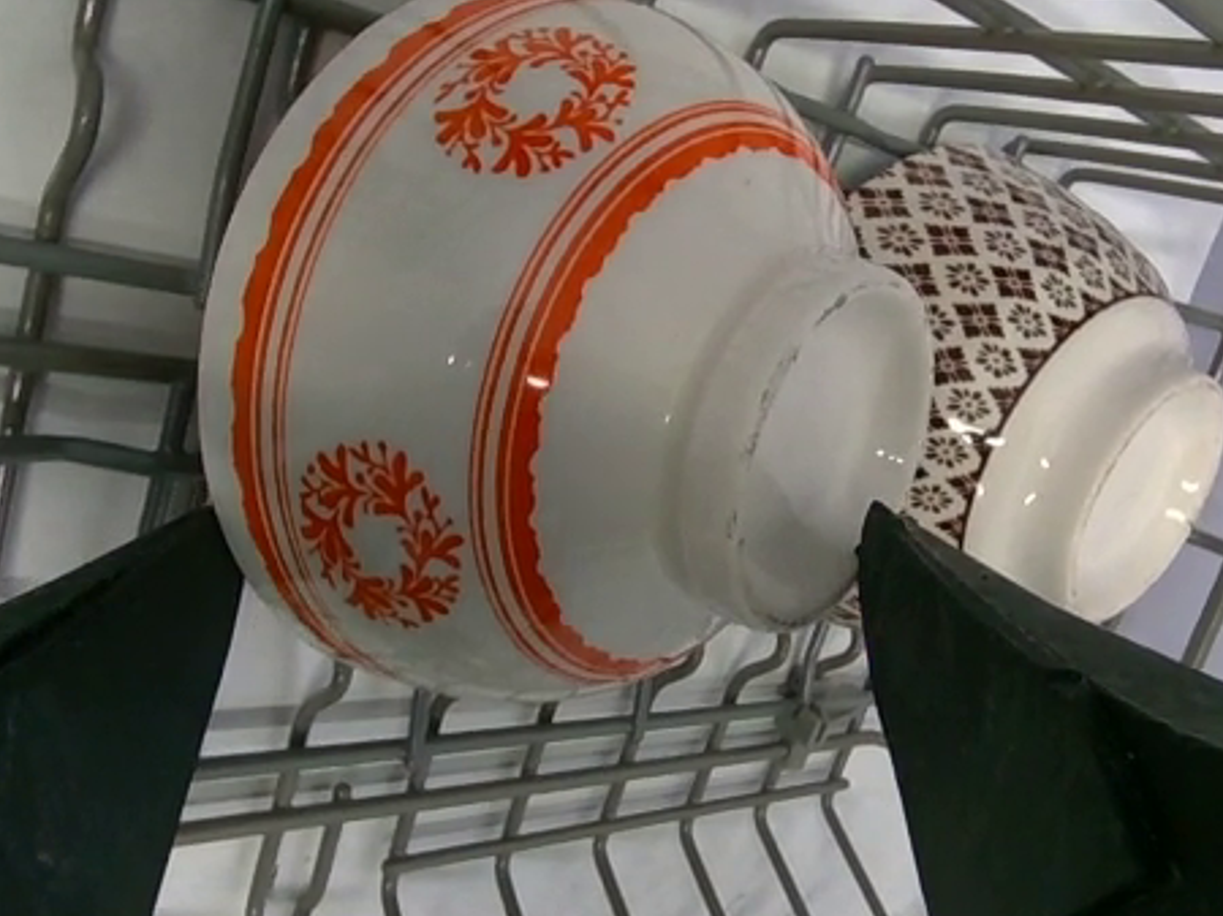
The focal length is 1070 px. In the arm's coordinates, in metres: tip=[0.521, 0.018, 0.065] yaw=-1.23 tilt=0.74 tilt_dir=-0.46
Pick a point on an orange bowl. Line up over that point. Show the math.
Orange bowl: pixel (482, 327)
Spot straight below the gripper: (541, 535)
Gap right in the image ≈ -0.014 m
Gap up in the image ≈ 0.037 m
Image right, in the arm's axes = (cos(yaw), sin(yaw)) = (cos(-1.23), sin(-1.23)) = (0.334, -0.942)
Image up, in the arm's axes = (-sin(yaw), cos(yaw)) = (0.942, 0.334)
Move = gap right × image right + gap up × image up = -0.014 × (0.334, -0.942) + 0.037 × (0.942, 0.334) = (0.030, 0.026) m
Goal = tip + move = (0.521, 0.018) + (0.030, 0.026) = (0.551, 0.044) m
Distance to move = √(0.030² + 0.026²) = 0.040 m
Already lined up (within 0.02 m)? 0.040 ≥ 0.02, so no
